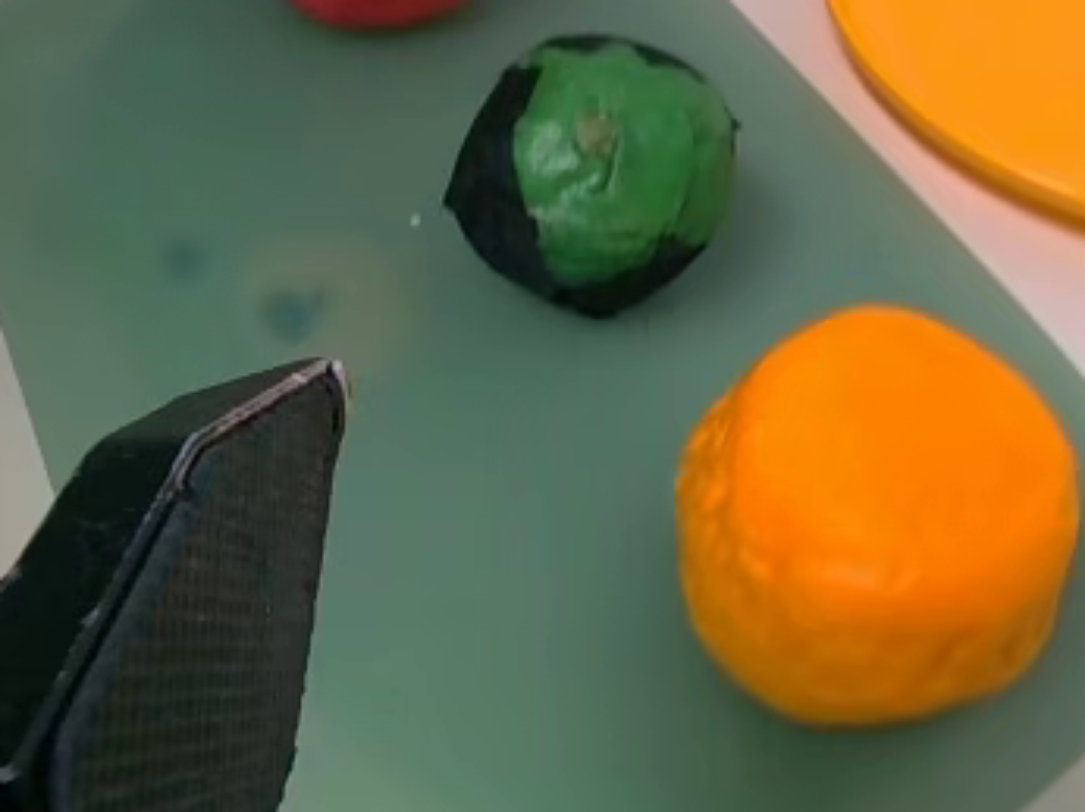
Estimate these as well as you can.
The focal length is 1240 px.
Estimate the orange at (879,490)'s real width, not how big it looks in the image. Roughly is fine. ~7 centimetres
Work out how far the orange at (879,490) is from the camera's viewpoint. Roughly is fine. ~20 centimetres
